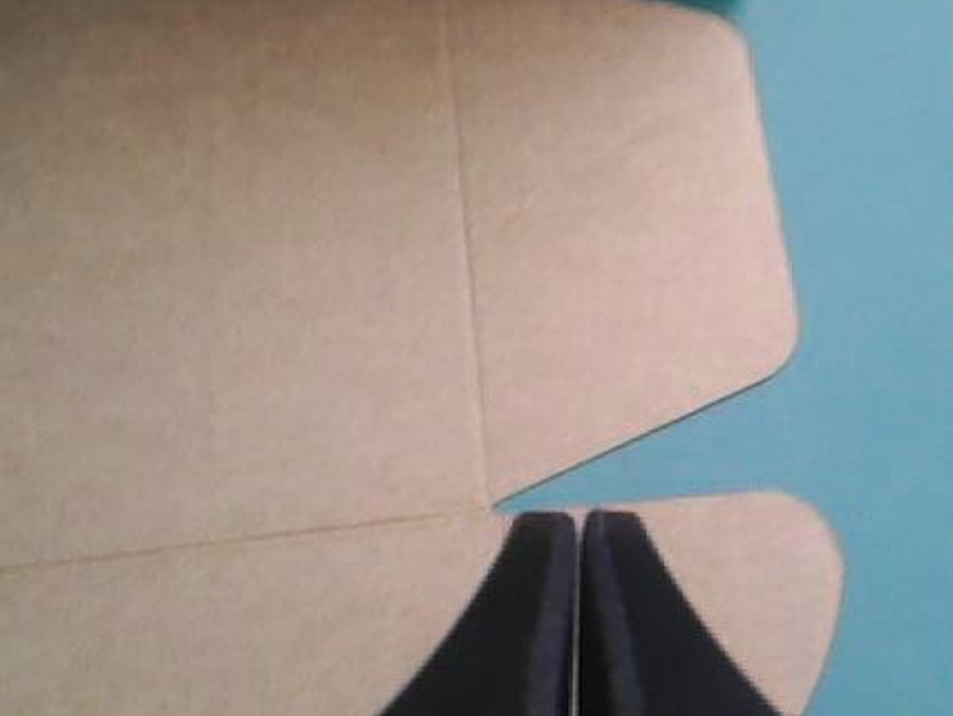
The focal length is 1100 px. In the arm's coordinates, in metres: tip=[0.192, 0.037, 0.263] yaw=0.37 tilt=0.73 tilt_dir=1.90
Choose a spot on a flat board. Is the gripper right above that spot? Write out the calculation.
Flat board: at (191, 262)
Spot straight below the gripper: (533, 663)
Gap right in the picture ≈ -0.099 m
Gap up in the picture ≈ 0.103 m
Picture right, in the arm's axes = (cos(yaw), sin(yaw)) = (cos(0.37), sin(0.37)) = (0.932, 0.362)
Picture up, in the arm's axes = (-sin(yaw), cos(yaw)) = (-0.362, 0.932)
Move = gap right × picture right + gap up × picture up = -0.099 × (0.932, 0.362) + 0.103 × (-0.362, 0.932) = (-0.130, 0.060) m
Target = tip + move = (0.192, 0.037) + (-0.130, 0.060) = (0.062, 0.097) m
Distance to move = √((-0.130)² + 0.060²) = 0.143 m
Lined up (within 0.02 m)? 0.143 ≥ 0.02, so no
